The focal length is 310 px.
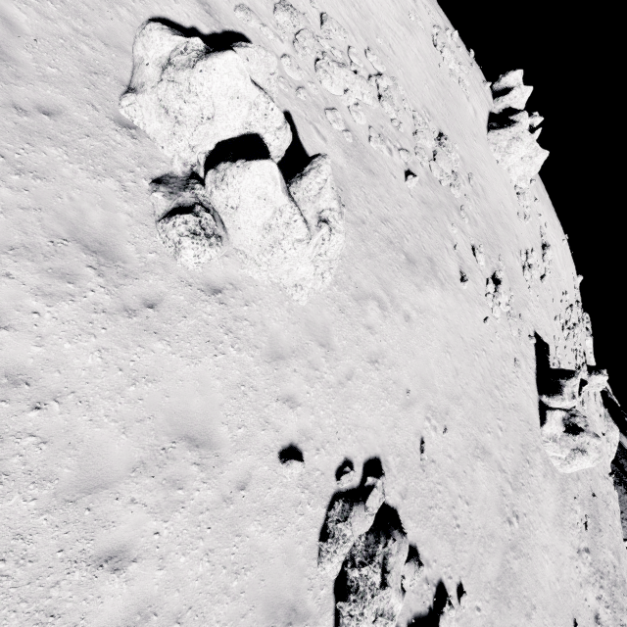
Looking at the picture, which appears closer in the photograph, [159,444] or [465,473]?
[159,444]

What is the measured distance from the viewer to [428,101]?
19266 millimetres

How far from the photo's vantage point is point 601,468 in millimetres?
33094

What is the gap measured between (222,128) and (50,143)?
341cm

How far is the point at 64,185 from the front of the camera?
5.87m

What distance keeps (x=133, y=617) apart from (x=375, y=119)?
18.1m

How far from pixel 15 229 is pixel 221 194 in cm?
359

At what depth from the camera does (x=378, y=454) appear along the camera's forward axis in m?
9.56

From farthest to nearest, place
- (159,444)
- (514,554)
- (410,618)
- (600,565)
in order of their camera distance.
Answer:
1. (600,565)
2. (514,554)
3. (410,618)
4. (159,444)

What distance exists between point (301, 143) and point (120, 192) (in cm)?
672

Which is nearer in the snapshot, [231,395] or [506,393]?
[231,395]

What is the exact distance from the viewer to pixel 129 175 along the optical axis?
22.1 feet

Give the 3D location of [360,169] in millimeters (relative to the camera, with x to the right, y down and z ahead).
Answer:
(1926, -5941, 12977)

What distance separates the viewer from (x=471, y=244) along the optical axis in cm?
1889

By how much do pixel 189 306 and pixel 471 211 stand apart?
1943cm

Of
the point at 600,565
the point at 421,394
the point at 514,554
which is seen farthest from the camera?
the point at 600,565

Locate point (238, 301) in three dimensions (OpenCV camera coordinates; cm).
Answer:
(-182, -30, 760)

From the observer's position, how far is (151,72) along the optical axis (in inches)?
272

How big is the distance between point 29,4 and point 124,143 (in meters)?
3.12

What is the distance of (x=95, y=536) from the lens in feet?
15.8

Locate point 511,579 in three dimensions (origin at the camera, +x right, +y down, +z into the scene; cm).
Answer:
(822, 1102, 1299)

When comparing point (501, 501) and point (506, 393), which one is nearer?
point (501, 501)

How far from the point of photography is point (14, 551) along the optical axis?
423 centimetres
